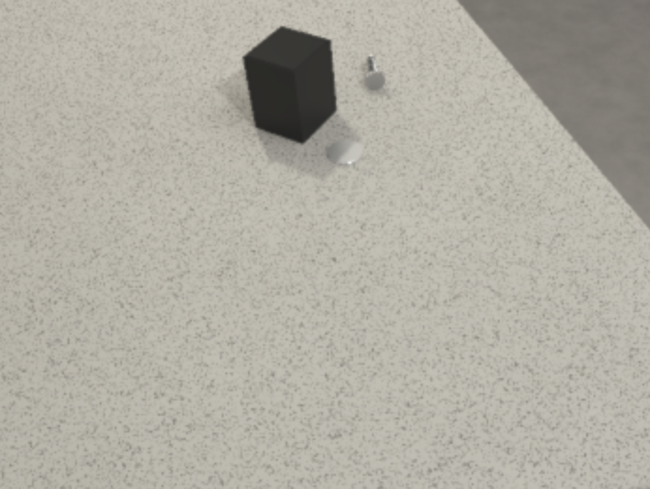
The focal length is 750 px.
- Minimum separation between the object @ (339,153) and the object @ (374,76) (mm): 58
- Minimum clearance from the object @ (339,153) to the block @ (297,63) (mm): 16
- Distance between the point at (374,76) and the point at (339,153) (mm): 75
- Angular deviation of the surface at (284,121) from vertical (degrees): 0
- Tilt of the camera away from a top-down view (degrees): 44
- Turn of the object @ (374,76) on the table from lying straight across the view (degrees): 86
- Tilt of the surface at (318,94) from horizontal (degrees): 90
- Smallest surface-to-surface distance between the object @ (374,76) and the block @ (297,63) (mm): 30
